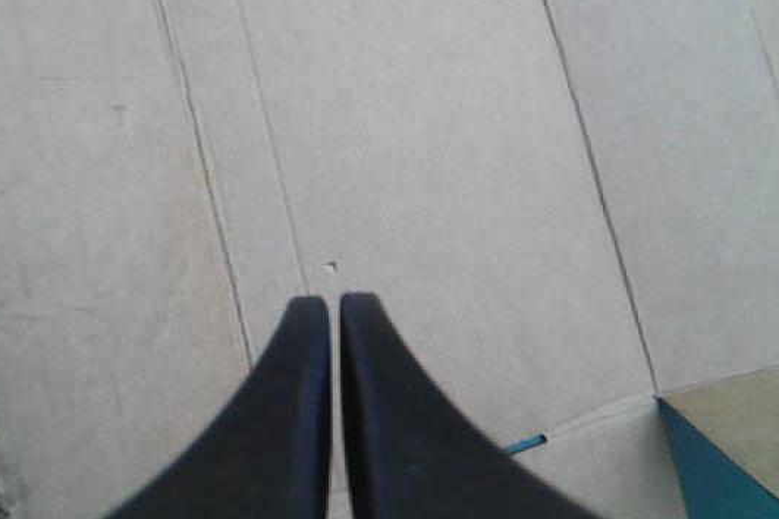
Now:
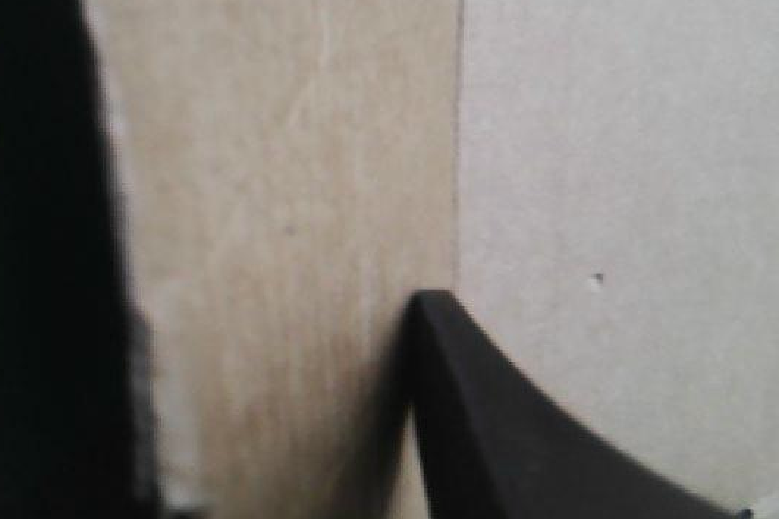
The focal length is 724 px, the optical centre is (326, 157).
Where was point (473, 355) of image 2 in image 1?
on the gripper
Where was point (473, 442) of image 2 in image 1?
on the gripper
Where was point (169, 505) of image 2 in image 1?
on the gripper
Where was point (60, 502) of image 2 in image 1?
on the gripper
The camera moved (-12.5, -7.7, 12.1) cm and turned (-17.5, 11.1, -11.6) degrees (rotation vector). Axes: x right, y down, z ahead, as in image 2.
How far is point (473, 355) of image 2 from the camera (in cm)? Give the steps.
Same point in image 1: it moves with the camera, so can't triangulate
Depth ≈ 9.3 cm
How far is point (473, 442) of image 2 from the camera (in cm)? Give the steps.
Same point in image 1: it moves with the camera, so can't triangulate
Depth ≈ 7.6 cm
